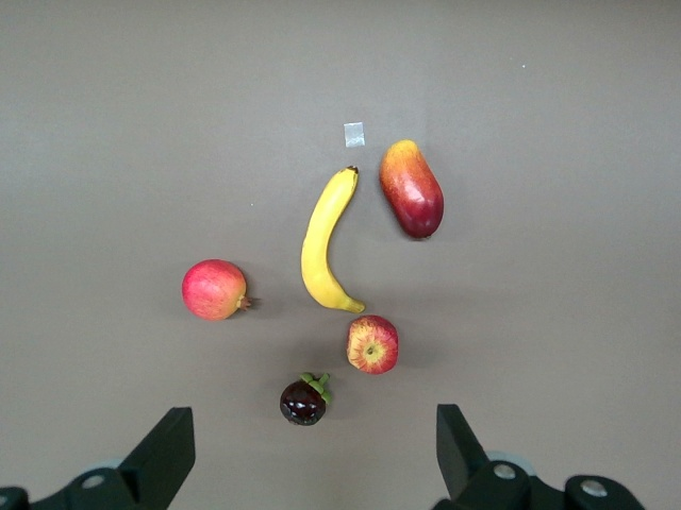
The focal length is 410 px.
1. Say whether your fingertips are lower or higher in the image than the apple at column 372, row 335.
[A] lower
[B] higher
[A] lower
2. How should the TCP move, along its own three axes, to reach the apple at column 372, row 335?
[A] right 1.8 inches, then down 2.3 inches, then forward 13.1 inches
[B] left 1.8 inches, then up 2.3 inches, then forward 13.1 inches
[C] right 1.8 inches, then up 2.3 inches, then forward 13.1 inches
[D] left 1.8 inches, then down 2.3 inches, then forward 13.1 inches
[A] right 1.8 inches, then down 2.3 inches, then forward 13.1 inches
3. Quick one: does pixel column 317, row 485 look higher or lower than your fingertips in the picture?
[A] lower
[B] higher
[A] lower
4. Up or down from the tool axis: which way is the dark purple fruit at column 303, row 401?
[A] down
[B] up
[A] down
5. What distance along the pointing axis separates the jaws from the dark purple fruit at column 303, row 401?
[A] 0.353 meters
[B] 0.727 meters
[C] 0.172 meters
[A] 0.353 meters
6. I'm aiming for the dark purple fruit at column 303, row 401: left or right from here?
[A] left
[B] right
[A] left
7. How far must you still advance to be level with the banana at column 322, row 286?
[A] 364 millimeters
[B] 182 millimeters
[A] 364 millimeters
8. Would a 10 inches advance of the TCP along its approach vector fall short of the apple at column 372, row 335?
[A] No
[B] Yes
[B] Yes
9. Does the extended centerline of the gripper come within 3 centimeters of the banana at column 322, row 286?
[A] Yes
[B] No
[A] Yes
